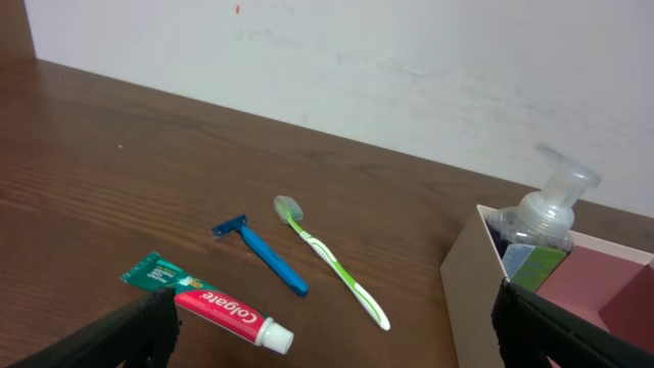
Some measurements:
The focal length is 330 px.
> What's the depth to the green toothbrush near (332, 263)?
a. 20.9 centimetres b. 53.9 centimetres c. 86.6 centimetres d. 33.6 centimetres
d.
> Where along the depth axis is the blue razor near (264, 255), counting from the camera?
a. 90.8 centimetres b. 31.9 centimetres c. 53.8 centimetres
b.
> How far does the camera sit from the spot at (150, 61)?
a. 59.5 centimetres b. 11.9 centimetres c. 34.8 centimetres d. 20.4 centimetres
a.
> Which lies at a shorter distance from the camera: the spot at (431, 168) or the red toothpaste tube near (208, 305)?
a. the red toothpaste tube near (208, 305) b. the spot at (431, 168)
a.
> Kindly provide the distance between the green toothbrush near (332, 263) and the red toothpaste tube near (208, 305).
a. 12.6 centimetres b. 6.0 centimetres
a.
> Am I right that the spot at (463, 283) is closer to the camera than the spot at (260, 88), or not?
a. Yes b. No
a.
